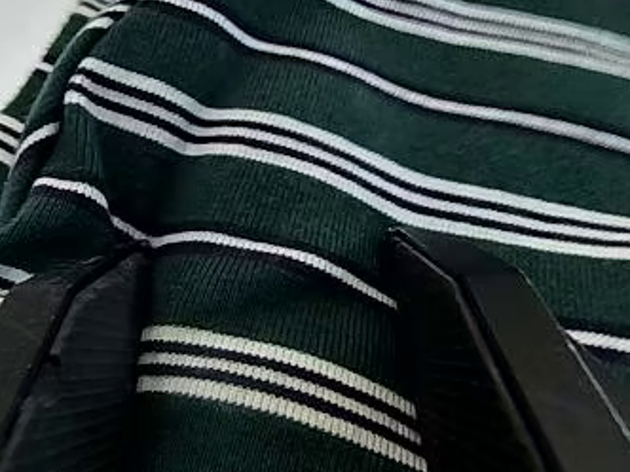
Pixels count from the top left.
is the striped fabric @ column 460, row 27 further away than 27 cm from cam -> no
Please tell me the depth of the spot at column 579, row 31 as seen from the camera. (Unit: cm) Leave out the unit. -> 12.4
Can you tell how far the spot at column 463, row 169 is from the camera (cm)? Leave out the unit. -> 11.1
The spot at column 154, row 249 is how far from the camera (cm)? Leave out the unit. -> 9.2
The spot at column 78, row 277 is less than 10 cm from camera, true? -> yes
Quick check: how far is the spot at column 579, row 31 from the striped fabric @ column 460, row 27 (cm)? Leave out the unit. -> 2.4
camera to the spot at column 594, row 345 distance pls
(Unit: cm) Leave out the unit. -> 9.4
